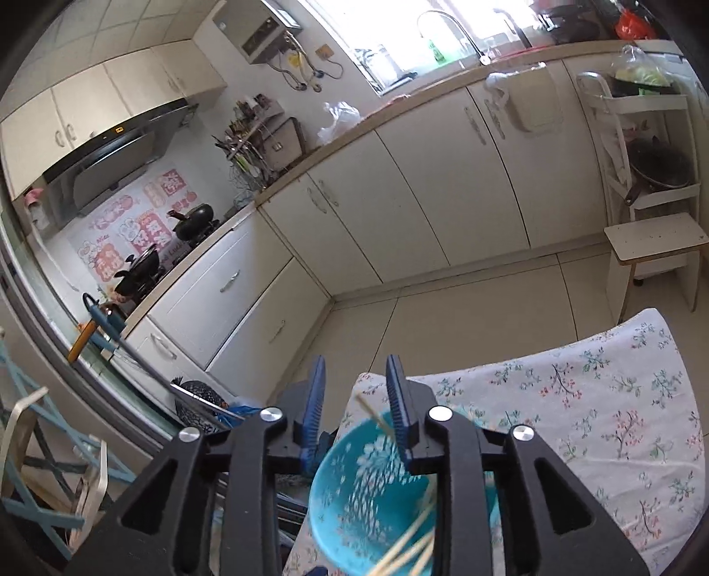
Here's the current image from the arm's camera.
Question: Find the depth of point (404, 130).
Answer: around 82.3 cm

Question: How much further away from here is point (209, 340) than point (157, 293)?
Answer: around 15.9 cm

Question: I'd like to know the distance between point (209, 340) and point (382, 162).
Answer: around 100.3 cm

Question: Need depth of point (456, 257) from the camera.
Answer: around 113.1 cm

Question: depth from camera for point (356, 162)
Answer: around 98.5 cm

